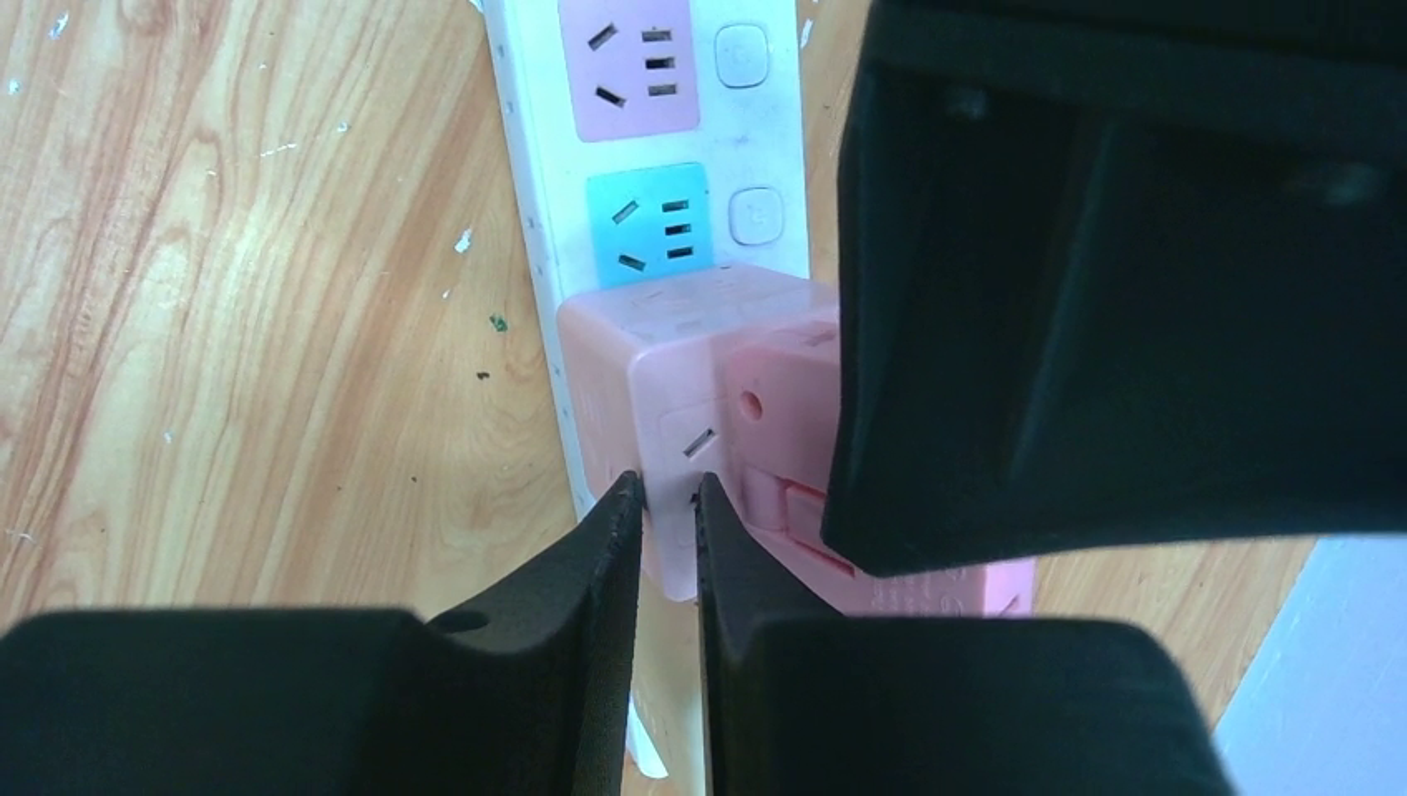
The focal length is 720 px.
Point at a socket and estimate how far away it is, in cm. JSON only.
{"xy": [628, 37], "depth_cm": 17.3}
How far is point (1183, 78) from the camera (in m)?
0.049
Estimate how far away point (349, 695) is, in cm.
3.2
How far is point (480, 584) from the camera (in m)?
0.231
